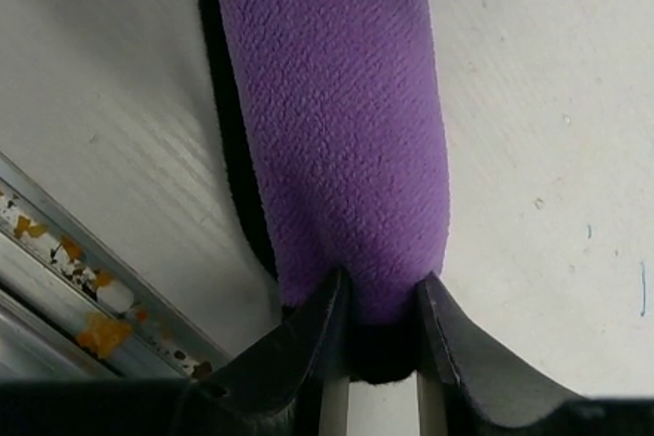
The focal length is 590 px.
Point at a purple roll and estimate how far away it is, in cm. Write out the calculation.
Location: (324, 73)
Edges: (240, 95), (433, 55)
Span in the image = √((433 − 240)² + (95 − 55)²) = 197 px
Actual span ≈ 4.8 cm
Depth = focal length × actual span ÷ span in the image = 590 × 4.8 ÷ 197 = 14.4 cm
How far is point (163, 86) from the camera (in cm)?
15.2
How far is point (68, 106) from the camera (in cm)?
14.1
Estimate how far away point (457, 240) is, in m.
0.202
